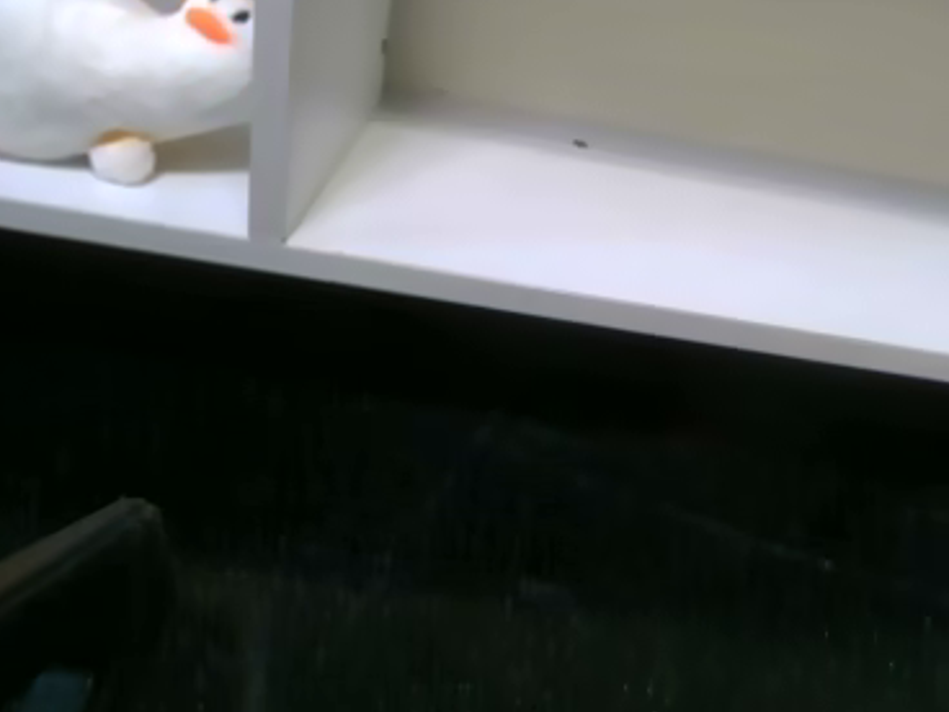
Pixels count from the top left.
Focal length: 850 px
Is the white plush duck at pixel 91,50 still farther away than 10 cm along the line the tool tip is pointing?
yes
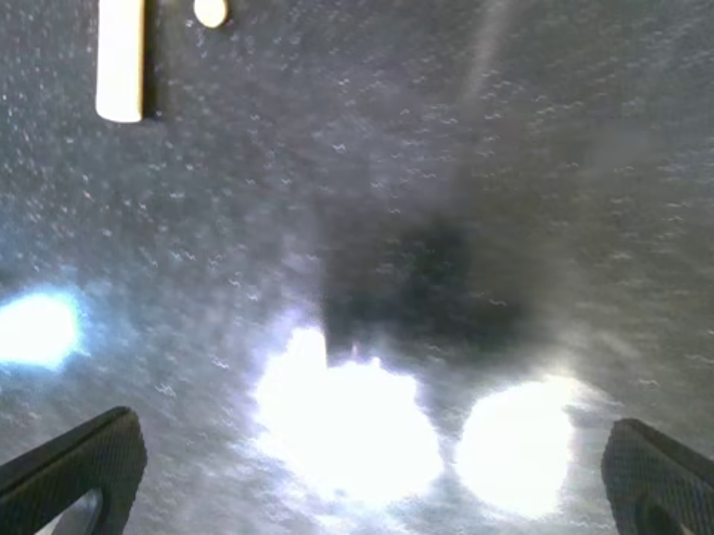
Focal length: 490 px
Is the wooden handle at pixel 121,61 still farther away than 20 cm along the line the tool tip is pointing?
no
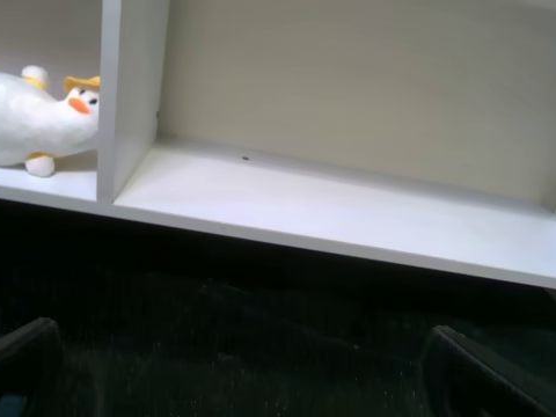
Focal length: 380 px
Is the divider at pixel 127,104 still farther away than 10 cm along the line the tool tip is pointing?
yes
